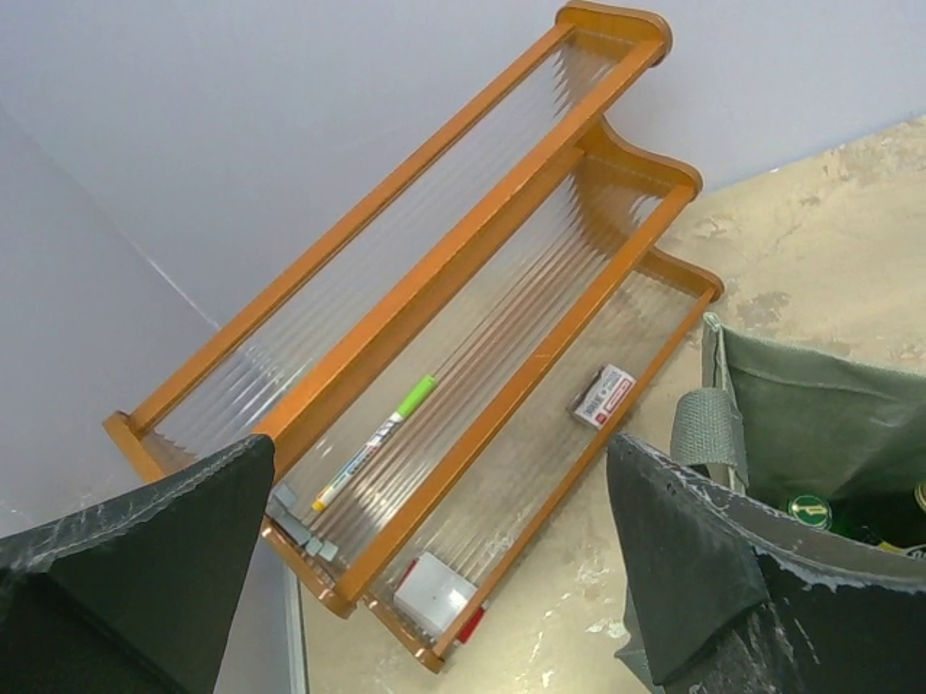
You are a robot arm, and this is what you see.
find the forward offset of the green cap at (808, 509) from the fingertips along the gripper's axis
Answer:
~7.3 cm
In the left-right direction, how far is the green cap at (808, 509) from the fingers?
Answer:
21.3 cm right
